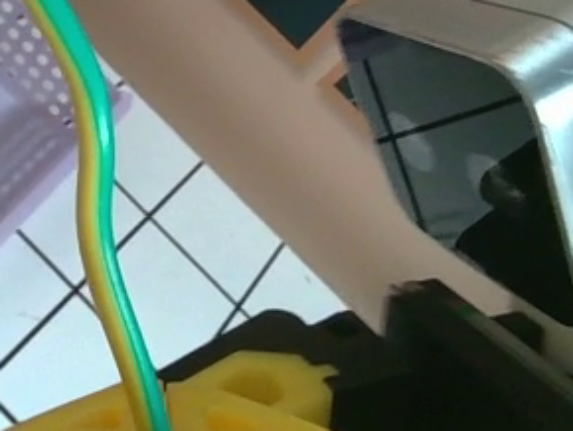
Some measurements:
Estimate the camera's range to the point at [64, 311]. Answer in cm. Tell me briefly. Roughly 52.8 cm from the viewpoint.
closer one? the point at [516, 372] / the point at [471, 24]
Tell me briefly. I'd say the point at [471, 24].
Please determine how far apart the point at [516, 372] and the point at [190, 89] are. Answer in cm. Tell me briefly. About 62.1 cm.
Where along the depth axis is the point at [8, 20], counting from the camera? Answer in cm. Tell me briefly. Around 54.4 cm.
Compared with the point at [208, 323], is the point at [190, 89] closer to the camera? No.
What's the camera's distance to the point at [334, 412]? Answer in cm. Tell me briefly. Around 13.1 cm.
